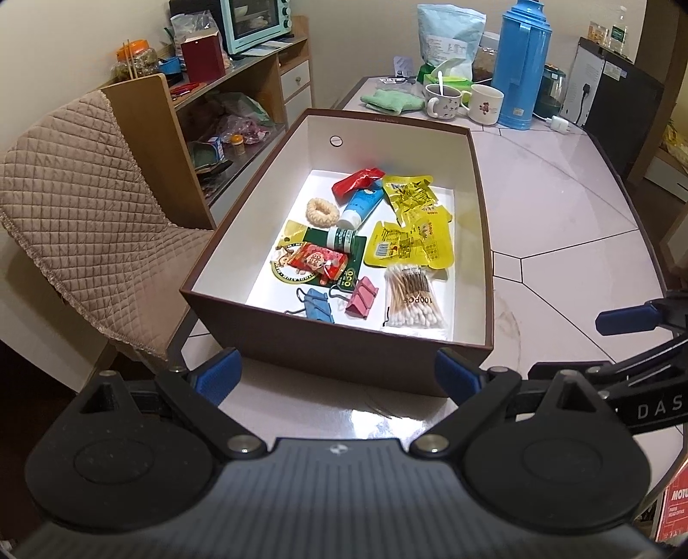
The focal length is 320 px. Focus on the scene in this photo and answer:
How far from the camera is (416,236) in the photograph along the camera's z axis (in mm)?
388

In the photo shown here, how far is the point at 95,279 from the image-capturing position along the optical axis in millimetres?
678

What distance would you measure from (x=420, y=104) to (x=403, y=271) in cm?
51.7

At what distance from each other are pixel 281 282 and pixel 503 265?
11.59 inches

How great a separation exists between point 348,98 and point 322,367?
27.36 inches

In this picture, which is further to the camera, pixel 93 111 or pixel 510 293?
pixel 93 111

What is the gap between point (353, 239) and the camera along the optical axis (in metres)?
0.39

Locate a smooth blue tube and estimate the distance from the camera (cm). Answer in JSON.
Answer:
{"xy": [361, 207], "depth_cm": 42.5}

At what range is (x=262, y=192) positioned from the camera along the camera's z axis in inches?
13.89

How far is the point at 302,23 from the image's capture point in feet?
3.64

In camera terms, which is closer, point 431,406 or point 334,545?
point 334,545

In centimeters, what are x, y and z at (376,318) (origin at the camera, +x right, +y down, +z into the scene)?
(4.3, 5.0, 34.8)

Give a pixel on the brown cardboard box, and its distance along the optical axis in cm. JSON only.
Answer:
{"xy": [344, 357], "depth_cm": 25.3}

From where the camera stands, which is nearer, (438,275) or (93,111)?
(438,275)

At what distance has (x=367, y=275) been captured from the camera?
15.15 inches

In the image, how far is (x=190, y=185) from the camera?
0.86m

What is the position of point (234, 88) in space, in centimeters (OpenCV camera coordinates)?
(-43.2, -77.4, 113.5)

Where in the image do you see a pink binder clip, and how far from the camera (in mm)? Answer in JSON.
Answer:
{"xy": [361, 297], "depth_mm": 347}

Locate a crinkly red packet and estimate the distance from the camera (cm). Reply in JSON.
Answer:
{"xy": [357, 181], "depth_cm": 45.1}

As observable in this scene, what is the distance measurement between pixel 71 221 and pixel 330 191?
65.3 centimetres

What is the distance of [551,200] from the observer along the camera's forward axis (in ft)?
1.59

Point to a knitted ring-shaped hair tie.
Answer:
(320, 211)

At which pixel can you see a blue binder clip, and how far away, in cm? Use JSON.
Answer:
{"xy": [316, 303], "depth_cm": 34.9}
